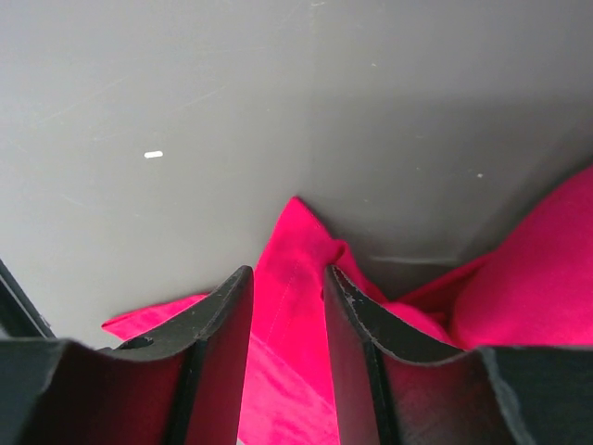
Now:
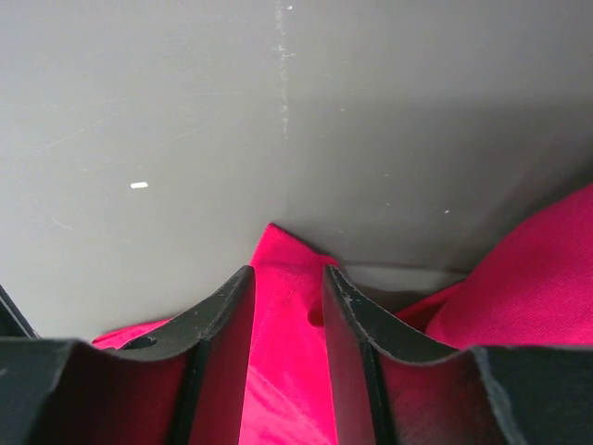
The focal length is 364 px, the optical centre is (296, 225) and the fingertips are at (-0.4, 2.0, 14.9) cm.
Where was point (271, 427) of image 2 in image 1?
[285, 413]
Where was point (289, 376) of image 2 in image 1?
[308, 357]
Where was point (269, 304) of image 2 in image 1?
[286, 286]
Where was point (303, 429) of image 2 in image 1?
[318, 414]
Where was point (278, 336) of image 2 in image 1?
[298, 315]
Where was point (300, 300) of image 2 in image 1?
[317, 282]
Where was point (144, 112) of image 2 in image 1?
[159, 73]
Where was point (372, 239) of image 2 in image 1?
[397, 210]
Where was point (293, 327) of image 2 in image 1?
[313, 306]
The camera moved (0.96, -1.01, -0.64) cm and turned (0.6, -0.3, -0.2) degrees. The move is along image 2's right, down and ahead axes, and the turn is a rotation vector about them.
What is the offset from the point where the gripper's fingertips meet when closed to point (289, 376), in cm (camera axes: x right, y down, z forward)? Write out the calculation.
In image 1: (308, 357)
Lens distortion: small
Corrected for the turn = (308, 357) rotated by (-0.6, 0.3, 0.2) degrees = (309, 361)
Shift in x = 309 − 289 = 20 px
Pixels from centre = 309 − 296 = 13 px
Depth = (focal length × move right − pixels from centre × move ahead) ÷ shift = (364 × 0.96 − 13 × (-0.64)) ÷ 20 = (349.44 − (-8.32)) ÷ 20 = 357.76 ÷ 20 = 17.9 cm
Right of the camera = (x − centre x) × depth ÷ focal length = (289 − 296) × 17.9 ÷ 364 = -0.3 cm
Down from the camera = (y − centre y) × depth ÷ focal length = (376 − 225) × 17.9 ÷ 364 = 7.4 cm
Offset = (right, down, depth) − fingertips = (-0.3, 7.4, 17.9) − (-0.4, 2.0, 14.9) = (0.1, 5.4, 3.0) cm
Between the fingers? no
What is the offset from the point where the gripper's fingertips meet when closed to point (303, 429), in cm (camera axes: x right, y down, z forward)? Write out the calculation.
In image 1: (318, 414)
Lens distortion: small
Corrected for the turn = (318, 414) rotated by (-0.6, 0.3, 0.2) degrees = (319, 419)
Shift in x = 319 − 303 = 16 px
Pixels from centre = 319 − 296 = 23 px
Depth = (focal length × move right − pixels from centre × move ahead) ÷ shift = (364 × 0.96 − 23 × (-0.64)) ÷ 16 = (349.44 − (-14.72)) ÷ 16 = 364.16 ÷ 16 = 22.8 cm
Right of the camera = (x − centre x) × depth ÷ focal length = (303 − 296) × 22.8 ÷ 364 = 0.4 cm
Down from the camera = (y − centre y) × depth ÷ focal length = (429 − 225) × 22.8 ÷ 364 = 12.8 cm
Offset = (right, down, depth) − fingertips = (0.4, 12.8, 22.8) − (-0.4, 2.0, 14.9) = (0.8, 10.8, 7.9) cm
Between the fingers? no
